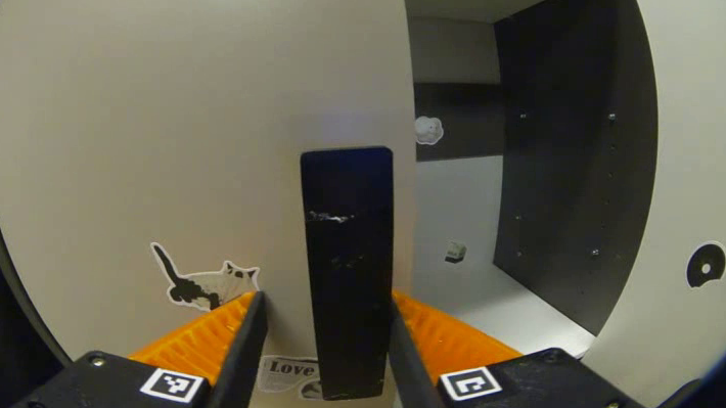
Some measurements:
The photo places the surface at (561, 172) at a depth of 353 mm.
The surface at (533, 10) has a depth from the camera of 315 mm.
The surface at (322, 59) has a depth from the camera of 119 mm.
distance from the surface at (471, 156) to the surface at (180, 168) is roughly 427 mm
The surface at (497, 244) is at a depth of 518 mm.
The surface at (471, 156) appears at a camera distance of 469 mm.
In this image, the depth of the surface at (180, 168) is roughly 123 mm.
